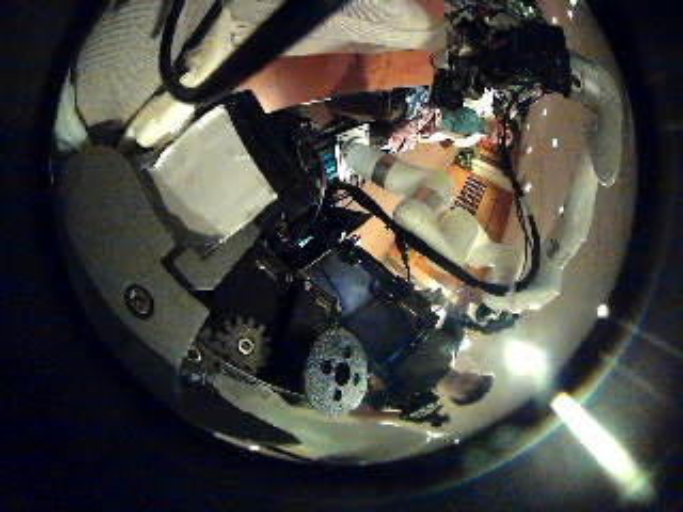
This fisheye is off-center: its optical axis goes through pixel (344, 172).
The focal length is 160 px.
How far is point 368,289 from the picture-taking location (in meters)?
0.646

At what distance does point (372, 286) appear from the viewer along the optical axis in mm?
651

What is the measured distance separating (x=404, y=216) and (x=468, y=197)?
6079 mm

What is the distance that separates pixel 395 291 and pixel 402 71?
81.5 cm

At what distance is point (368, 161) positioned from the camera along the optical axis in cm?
42.9

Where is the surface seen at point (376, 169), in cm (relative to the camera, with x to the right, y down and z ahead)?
(8.3, -0.8, 40.7)

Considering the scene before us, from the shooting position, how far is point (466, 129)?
0.970 metres

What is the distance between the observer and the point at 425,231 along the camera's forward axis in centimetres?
26.1

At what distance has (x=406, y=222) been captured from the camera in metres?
0.288

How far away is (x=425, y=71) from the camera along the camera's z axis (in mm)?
510

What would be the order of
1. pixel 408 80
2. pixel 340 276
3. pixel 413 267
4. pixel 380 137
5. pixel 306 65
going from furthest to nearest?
1. pixel 413 267
2. pixel 380 137
3. pixel 340 276
4. pixel 408 80
5. pixel 306 65

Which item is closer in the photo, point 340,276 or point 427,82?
point 427,82

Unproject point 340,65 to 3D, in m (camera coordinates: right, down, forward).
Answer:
(-0.007, -0.223, 0.295)

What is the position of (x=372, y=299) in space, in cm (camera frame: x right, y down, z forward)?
(13.0, 58.0, 61.0)

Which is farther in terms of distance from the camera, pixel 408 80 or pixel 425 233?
pixel 408 80

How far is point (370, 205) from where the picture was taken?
33.5 cm

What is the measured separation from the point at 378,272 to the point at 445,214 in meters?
0.523

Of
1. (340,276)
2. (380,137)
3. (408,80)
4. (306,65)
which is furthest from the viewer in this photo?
(380,137)

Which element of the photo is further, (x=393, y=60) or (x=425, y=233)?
(x=393, y=60)

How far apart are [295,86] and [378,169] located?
10.58 inches

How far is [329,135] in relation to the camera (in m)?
0.440

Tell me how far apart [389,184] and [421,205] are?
0.111 m

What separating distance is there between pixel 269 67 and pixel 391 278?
0.805m
